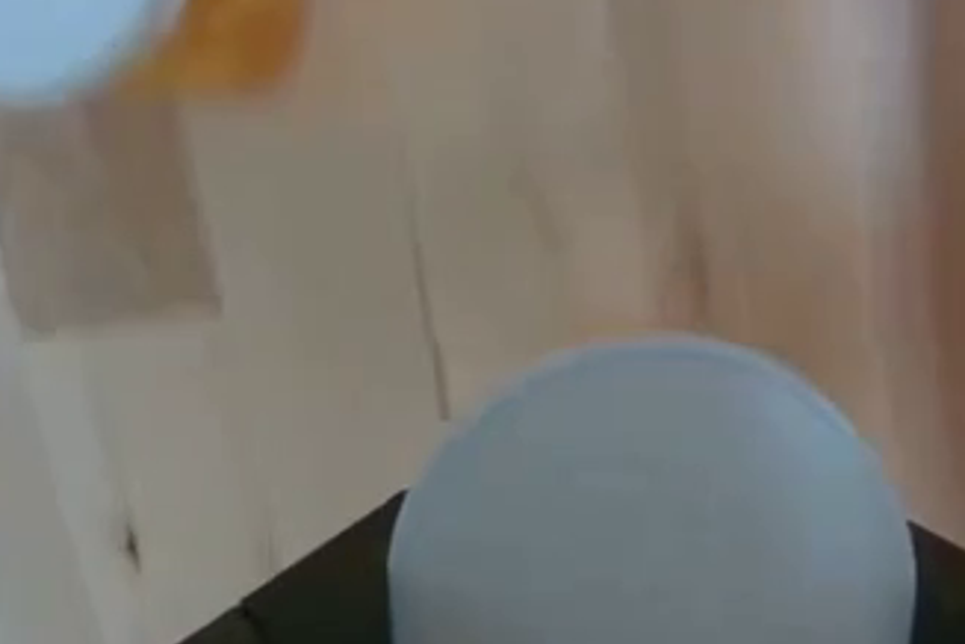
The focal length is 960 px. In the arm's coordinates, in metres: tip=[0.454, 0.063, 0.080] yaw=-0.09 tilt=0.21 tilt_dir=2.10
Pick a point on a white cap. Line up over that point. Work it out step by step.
White cap: pixel (650, 415)
Where the gripper would land: (623, 522)
Error right in the picture ≈ 0.002 m
Error up in the picture ≈ 0.019 m
Picture right, in the arm's axes = (cos(yaw), sin(yaw)) = (cos(-0.09), sin(-0.09)) = (0.996, -0.090)
Picture up, in the arm's axes = (-sin(yaw), cos(yaw)) = (0.090, 0.996)
Move = error right × picture right + error up × picture up = 0.002 × (0.996, -0.090) + 0.019 × (0.090, 0.996) = (0.004, 0.019) m
Target = tip + move = (0.454, 0.063) + (0.004, 0.019) = (0.458, 0.082) m
Distance to move = √(0.004² + 0.019²) = 0.019 m
Lined up before moving (within 0.02 m)? 0.019 < 0.02, so yes
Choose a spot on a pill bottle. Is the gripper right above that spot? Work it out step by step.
Pill bottle: pixel (650, 583)
Where the gripper would land: (623, 522)
Error right in the picture ≈ 0.002 m
Error up in the picture ≈ 0.006 m (as if seen from straight overhead; perspective puts the point's pixel below the landing spot)
Picture right, in the arm's axes = (cos(yaw), sin(yaw)) = (cos(-0.09), sin(-0.09)) = (0.996, -0.090)
Picture up, in the arm's axes = (-sin(yaw), cos(yaw)) = (0.090, 0.996)
Move = error right × picture right + error up × picture up = 0.002 × (0.996, -0.090) + 0.006 × (0.090, 0.996) = (0.003, 0.006) m
Target = tip + move = (0.454, 0.063) + (0.003, 0.006) = (0.457, 0.069) m
Distance to move = √(0.003² + 0.006²) = 0.007 m
Lined up (within 0.02 m)? 0.007 < 0.02, so yes
